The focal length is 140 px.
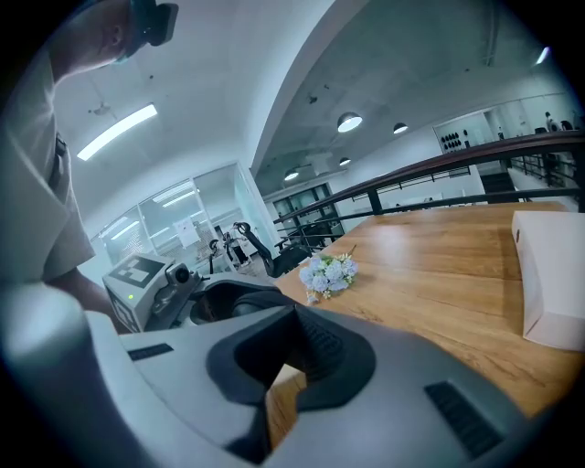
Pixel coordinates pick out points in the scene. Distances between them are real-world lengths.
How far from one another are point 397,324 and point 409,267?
0.558 ft

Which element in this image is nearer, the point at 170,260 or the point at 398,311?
the point at 170,260

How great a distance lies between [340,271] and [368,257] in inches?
6.55

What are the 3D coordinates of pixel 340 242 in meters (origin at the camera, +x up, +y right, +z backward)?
(-0.027, 0.221, -0.653)

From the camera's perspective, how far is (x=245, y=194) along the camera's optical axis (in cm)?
263.9

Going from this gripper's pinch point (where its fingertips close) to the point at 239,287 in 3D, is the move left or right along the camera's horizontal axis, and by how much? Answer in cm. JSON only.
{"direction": "left", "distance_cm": 6.1}

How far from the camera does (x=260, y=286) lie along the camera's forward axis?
0.510 feet

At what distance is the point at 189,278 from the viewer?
14.1cm

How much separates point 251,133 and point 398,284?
8.089 ft

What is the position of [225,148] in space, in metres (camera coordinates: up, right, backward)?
(1.681, -1.323, -2.182)

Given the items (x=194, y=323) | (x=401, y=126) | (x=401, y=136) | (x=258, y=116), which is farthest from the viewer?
(x=401, y=136)

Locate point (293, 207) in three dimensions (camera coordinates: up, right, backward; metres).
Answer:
(1.225, -0.054, -5.697)

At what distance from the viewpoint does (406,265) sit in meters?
0.297

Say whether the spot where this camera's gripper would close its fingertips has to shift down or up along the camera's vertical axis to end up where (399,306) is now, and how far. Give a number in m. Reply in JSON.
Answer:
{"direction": "down", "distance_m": 0.080}

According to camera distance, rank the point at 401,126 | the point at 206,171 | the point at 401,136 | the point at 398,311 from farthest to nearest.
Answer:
the point at 401,136, the point at 401,126, the point at 206,171, the point at 398,311

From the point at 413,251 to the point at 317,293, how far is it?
0.305 m

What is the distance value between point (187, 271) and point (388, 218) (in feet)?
2.714

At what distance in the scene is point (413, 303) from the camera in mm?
197

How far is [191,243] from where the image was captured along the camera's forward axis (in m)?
2.048

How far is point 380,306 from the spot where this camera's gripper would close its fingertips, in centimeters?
23.6

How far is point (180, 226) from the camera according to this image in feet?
6.470

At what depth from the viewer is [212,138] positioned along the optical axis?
2036mm

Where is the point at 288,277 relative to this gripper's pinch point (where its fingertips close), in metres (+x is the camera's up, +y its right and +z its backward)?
(-0.108, -0.020, -0.430)

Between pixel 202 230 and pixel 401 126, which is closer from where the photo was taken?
pixel 202 230

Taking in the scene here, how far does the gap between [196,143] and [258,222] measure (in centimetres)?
197.3

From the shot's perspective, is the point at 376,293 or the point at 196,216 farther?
the point at 196,216

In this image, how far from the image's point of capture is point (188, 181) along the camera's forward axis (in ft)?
6.506
